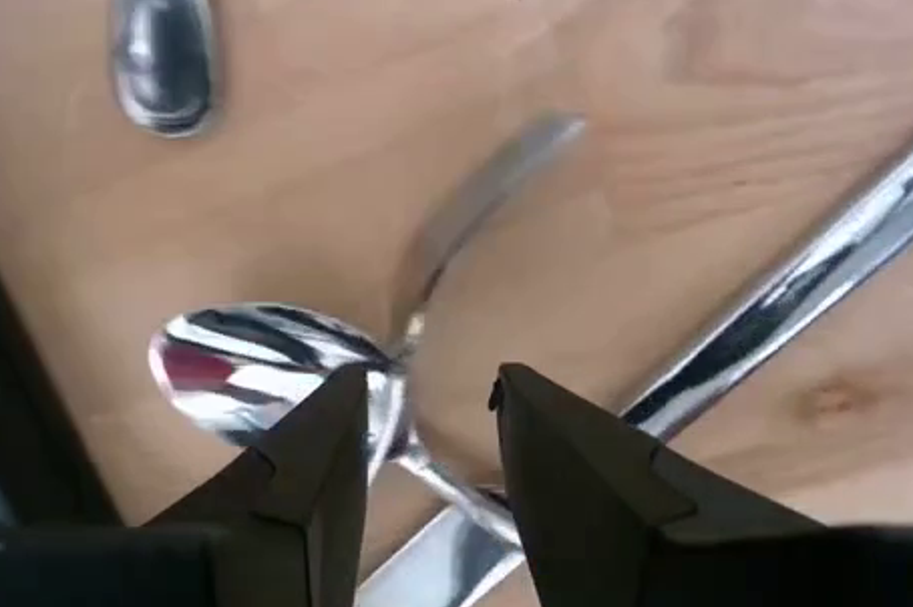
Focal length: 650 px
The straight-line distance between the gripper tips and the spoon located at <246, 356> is 3.8 cm.
